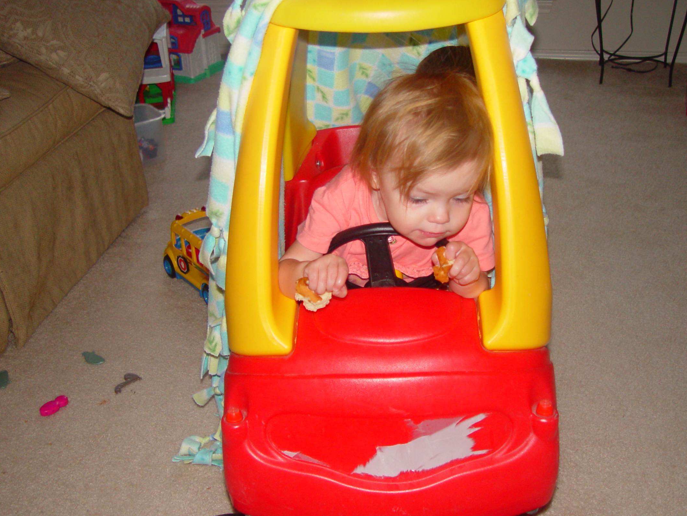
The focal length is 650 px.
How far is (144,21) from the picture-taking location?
1.63 m

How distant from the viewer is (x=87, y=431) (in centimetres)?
108

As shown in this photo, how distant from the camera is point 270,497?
0.73 metres

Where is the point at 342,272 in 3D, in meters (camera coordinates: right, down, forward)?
(0.00, 0.02, 0.75)

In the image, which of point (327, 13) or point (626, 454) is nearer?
point (327, 13)

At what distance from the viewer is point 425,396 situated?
691 mm

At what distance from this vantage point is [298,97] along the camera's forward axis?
1162 millimetres

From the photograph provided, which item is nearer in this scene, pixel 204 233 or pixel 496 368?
pixel 496 368

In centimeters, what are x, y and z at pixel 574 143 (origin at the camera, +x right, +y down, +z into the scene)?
(73, -36, 205)

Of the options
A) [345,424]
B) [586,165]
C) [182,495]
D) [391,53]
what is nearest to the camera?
[345,424]

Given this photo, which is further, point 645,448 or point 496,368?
point 645,448

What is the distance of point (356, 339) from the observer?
2.34 feet

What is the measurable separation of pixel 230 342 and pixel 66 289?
80cm

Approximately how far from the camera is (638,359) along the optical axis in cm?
121

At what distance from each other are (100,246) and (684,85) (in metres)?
2.21

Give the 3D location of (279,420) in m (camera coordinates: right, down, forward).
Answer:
(-0.07, 0.18, 0.73)

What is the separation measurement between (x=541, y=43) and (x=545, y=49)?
0.03 metres

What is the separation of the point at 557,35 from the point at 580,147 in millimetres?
1005

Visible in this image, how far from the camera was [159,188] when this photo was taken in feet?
6.01

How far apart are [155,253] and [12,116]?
448 mm

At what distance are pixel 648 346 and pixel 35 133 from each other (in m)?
1.26

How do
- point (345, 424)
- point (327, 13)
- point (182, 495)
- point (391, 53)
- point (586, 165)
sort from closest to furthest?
1. point (327, 13)
2. point (345, 424)
3. point (182, 495)
4. point (391, 53)
5. point (586, 165)

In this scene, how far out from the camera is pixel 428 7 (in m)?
0.61
